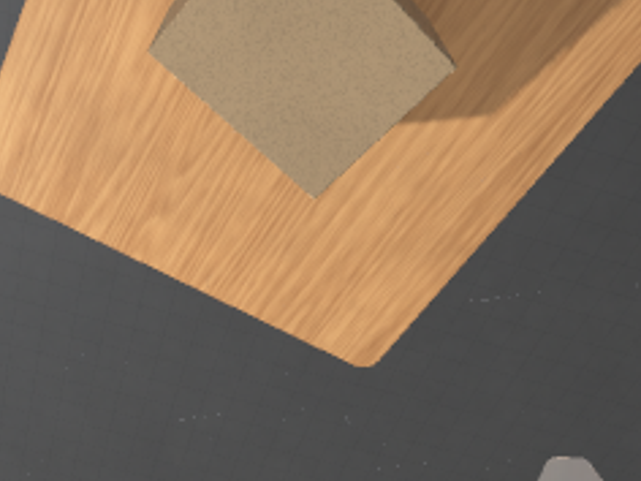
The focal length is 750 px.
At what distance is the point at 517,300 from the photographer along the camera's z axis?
55.8 centimetres

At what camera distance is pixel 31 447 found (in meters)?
0.615

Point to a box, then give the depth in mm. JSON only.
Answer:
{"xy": [300, 36], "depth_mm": 363}

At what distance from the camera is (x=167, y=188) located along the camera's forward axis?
501 mm

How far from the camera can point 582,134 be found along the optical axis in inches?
19.59

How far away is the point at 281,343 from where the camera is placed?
57.0 centimetres

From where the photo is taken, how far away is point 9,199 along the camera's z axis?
49.9 centimetres

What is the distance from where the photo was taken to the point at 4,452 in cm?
61.7

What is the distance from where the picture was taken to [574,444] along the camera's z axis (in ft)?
2.079
